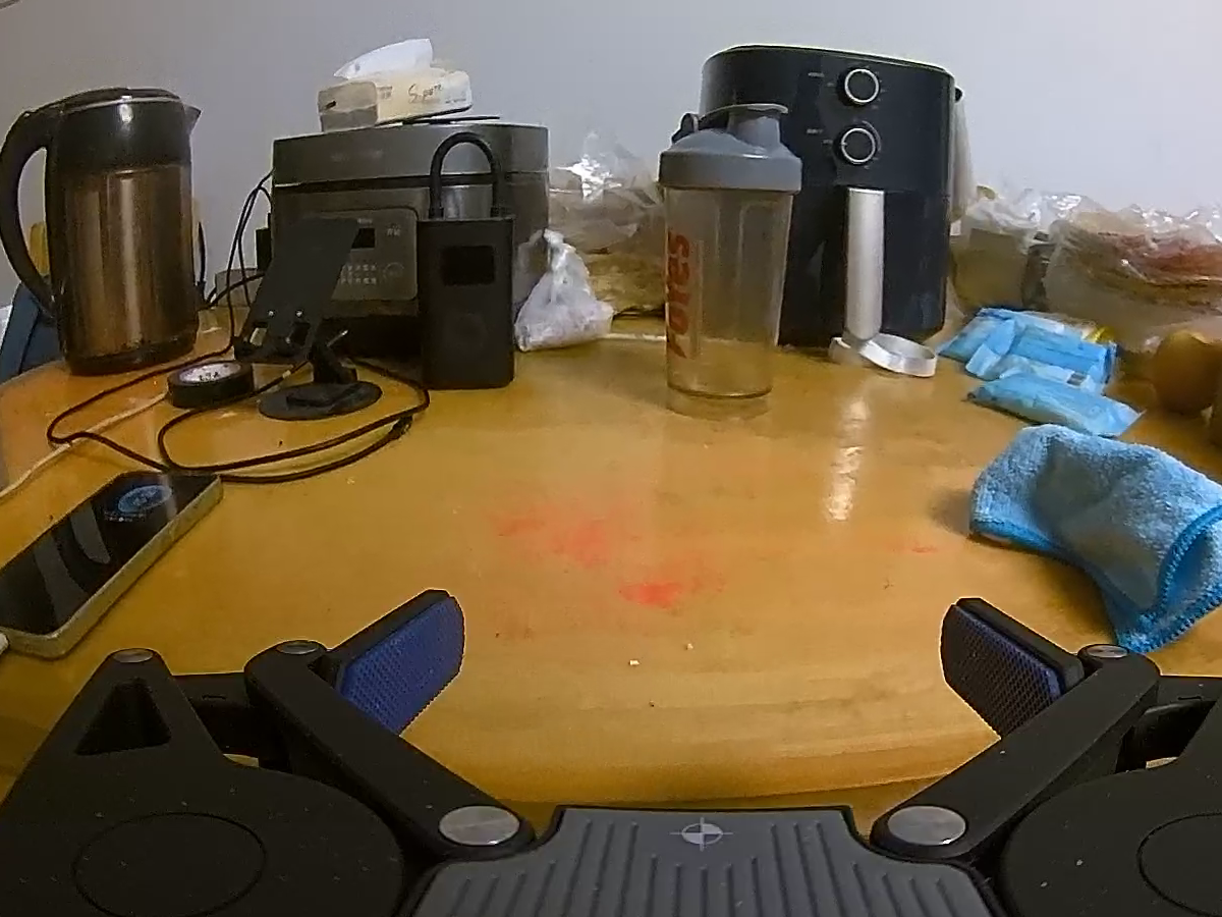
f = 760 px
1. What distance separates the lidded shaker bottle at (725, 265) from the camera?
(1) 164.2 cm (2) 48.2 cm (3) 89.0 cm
2
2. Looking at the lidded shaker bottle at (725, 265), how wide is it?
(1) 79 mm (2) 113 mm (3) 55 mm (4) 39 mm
1
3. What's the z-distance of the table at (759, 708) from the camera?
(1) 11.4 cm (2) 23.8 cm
2
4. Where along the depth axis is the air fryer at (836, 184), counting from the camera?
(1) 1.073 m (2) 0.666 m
2
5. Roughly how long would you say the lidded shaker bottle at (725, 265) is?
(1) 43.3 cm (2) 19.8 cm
2
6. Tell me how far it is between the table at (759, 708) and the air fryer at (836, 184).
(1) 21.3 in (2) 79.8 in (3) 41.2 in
1
